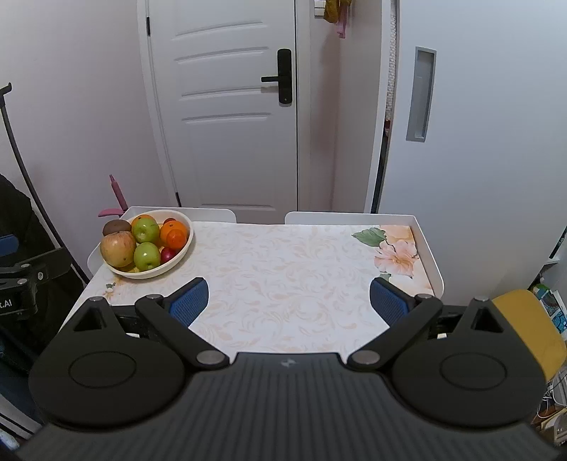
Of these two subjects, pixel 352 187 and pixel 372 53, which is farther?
pixel 352 187

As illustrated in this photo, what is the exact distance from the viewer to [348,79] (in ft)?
2.57

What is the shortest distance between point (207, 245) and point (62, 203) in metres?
0.73

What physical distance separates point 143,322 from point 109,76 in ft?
4.29

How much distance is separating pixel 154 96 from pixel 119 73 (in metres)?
0.28

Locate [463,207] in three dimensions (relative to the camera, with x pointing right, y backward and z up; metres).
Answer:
(0.465, -0.583, 0.027)

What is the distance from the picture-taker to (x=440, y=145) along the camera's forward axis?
0.49 m

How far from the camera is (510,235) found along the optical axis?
62.2 cm

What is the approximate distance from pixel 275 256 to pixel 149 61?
1.31 meters

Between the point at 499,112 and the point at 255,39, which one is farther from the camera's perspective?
the point at 255,39

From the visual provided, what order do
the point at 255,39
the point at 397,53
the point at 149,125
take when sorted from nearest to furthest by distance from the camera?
1. the point at 397,53
2. the point at 255,39
3. the point at 149,125

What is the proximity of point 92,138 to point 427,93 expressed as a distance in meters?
1.20

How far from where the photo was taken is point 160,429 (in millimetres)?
32

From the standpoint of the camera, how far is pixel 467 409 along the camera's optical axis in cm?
3.2

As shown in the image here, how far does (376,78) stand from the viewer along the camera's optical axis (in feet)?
1.50

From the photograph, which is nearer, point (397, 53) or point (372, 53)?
point (397, 53)

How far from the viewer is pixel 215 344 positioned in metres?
0.34

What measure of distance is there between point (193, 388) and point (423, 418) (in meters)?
0.05

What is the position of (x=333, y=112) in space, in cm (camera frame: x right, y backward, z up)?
(23.3, -123.8, 52.9)

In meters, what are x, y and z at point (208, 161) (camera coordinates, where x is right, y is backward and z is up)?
(-0.450, -1.456, 0.326)

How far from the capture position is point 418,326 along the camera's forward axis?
0.07m

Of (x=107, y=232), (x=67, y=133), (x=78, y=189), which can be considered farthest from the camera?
(x=78, y=189)

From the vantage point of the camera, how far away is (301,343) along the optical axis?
34.2 cm
